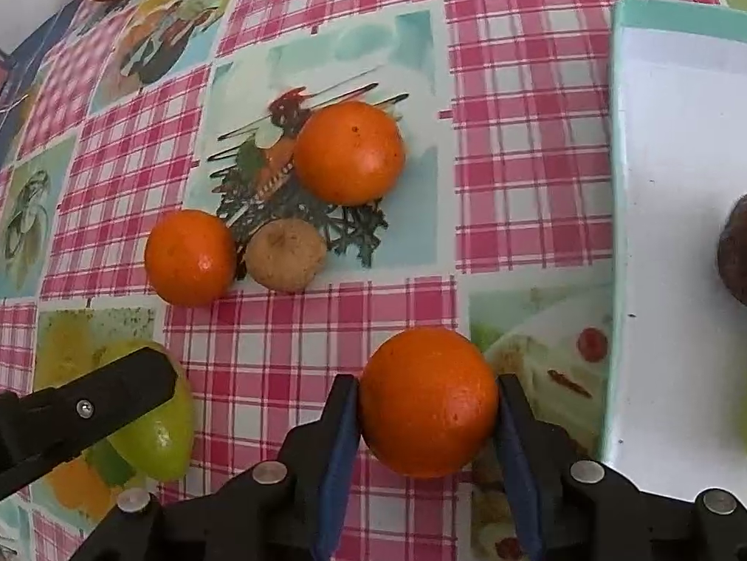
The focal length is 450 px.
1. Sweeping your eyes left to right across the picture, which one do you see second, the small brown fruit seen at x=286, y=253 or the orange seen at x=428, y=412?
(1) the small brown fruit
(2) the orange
2
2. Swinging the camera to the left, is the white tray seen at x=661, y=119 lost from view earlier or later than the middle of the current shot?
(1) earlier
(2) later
1
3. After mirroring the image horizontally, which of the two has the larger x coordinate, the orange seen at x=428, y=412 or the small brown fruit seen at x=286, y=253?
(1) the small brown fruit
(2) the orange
1
